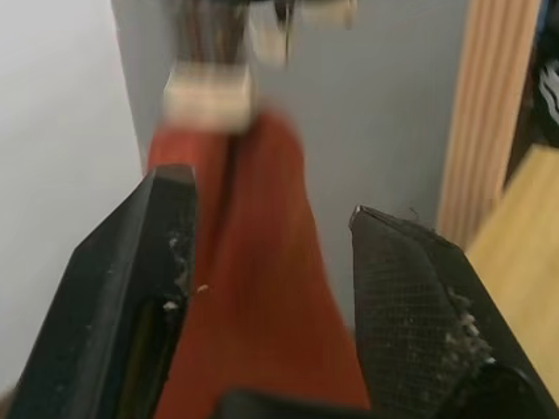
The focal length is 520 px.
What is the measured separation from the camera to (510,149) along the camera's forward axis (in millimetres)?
455

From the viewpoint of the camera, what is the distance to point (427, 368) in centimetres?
7.2

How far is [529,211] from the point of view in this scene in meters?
0.375

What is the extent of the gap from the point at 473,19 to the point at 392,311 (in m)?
0.358

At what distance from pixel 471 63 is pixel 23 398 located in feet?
1.394

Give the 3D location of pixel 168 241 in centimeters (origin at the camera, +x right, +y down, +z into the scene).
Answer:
(-1.6, 0.5, 7.2)

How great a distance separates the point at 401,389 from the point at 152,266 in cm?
4.0

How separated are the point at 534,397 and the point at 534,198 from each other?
361 mm

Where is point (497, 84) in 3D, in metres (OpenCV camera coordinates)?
(0.168, -0.097, 0.407)

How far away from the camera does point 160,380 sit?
6.8 cm

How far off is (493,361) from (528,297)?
273 millimetres

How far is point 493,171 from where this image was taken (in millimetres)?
459

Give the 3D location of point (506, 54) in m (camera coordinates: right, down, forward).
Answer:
(0.168, -0.115, 0.390)

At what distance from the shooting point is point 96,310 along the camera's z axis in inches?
2.39

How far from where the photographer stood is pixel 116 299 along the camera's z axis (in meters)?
0.061

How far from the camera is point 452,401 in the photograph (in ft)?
0.218

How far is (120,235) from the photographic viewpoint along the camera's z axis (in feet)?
0.237
